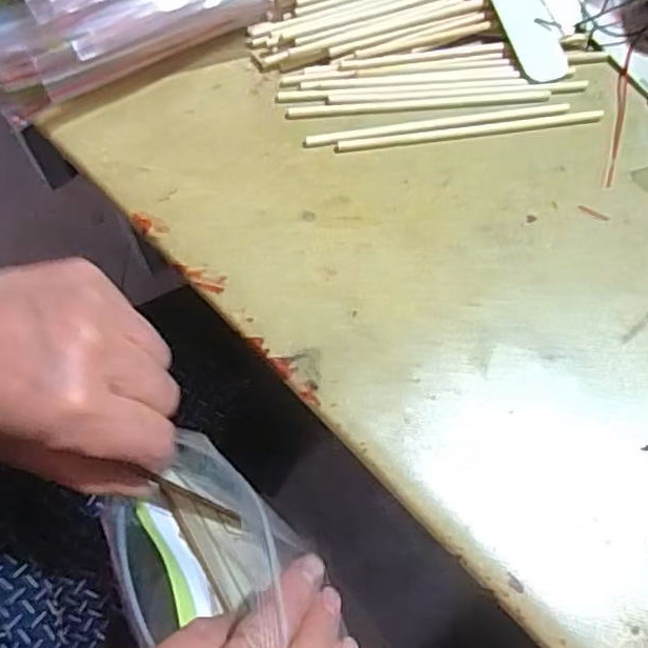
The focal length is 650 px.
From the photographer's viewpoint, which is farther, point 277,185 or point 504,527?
point 277,185

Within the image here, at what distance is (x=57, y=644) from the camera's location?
0.362 m

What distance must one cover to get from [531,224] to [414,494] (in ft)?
0.495

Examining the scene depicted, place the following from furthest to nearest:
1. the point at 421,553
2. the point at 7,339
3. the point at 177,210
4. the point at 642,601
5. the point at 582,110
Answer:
the point at 421,553 > the point at 582,110 > the point at 177,210 > the point at 642,601 > the point at 7,339

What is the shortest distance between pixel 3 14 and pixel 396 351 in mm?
257

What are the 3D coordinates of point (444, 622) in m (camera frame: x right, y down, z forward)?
(0.157, 0.389, 0.913)

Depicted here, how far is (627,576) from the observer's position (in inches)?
10.67

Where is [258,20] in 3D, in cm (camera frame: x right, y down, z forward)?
(-4.0, -18.7, 37.7)

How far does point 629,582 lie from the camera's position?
10.65 inches

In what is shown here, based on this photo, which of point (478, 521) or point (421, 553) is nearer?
point (478, 521)

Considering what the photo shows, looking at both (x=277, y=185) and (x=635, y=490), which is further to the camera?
(x=277, y=185)

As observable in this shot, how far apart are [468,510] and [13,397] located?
18.5 centimetres

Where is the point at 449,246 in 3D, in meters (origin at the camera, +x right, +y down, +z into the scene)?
(0.064, -0.041, 0.331)

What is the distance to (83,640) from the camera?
0.380m

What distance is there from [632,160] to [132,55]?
11.03 inches

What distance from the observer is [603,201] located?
13.52 inches

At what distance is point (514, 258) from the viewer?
330 mm

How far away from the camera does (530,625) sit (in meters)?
0.265

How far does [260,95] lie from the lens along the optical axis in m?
0.366

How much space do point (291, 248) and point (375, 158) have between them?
0.242 feet

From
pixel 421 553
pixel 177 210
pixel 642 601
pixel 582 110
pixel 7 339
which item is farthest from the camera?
pixel 421 553

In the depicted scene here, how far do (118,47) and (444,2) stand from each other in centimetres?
19.7

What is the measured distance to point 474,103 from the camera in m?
0.366
